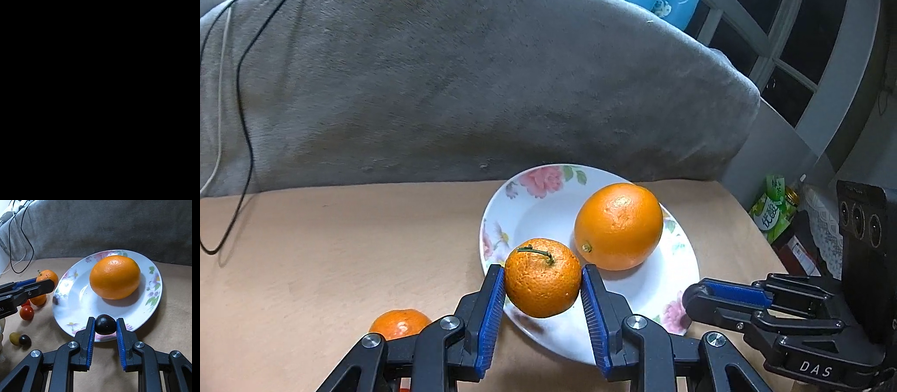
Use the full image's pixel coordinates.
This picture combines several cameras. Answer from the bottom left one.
**Question:** width of the large orange seen at 115,277? I need it in inches. A rough figure will do.
**Answer:** 3

**Question:** dist the yellow-green fruit seen at 14,338 to the small dark plum-like fruit seen at 105,324? I need it in inches. A rough figure will do.
**Answer:** 8

**Question:** Say the depth of the small dark plum-like fruit seen at 105,324. I need it in inches. A rough figure will do.
**Answer:** 4

**Question:** Guess how far the yellow-green fruit seen at 14,338 is from the lens. I need it in inches. A rough figure will do.
**Answer:** 7

